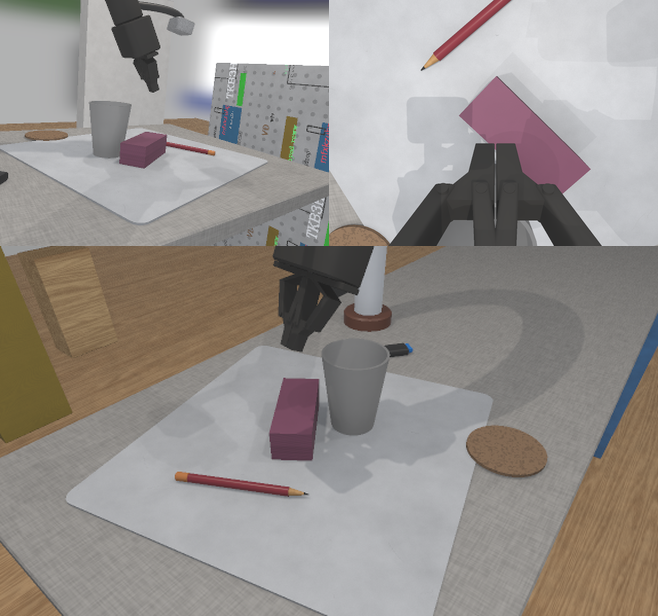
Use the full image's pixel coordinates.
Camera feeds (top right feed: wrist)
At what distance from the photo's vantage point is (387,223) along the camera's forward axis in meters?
0.277

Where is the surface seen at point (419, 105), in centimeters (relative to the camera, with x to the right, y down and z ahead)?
(-7.8, -1.8, 24.7)

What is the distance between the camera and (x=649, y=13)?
22.0cm

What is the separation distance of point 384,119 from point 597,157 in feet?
0.763

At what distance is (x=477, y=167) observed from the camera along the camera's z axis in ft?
0.335

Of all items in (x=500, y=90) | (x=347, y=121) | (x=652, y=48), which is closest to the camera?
(x=500, y=90)

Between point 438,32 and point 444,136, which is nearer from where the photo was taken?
point 438,32

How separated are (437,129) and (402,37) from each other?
0.099 meters

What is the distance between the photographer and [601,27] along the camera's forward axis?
0.224 meters

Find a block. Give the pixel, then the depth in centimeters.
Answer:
(527, 134), 20.8 centimeters

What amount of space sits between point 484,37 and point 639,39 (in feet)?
0.489

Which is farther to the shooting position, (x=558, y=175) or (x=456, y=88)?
(x=456, y=88)

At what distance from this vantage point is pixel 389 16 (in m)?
0.230

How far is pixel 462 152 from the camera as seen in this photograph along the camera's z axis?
0.255 meters

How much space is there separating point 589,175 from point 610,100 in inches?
3.25

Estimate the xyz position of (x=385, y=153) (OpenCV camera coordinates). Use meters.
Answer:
(-0.120, 0.034, 0.259)

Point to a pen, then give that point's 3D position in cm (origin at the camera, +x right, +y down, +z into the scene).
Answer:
[466,31], at (-2.6, -8.6, 22.0)

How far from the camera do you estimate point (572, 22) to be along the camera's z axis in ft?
0.735

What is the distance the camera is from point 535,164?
214mm
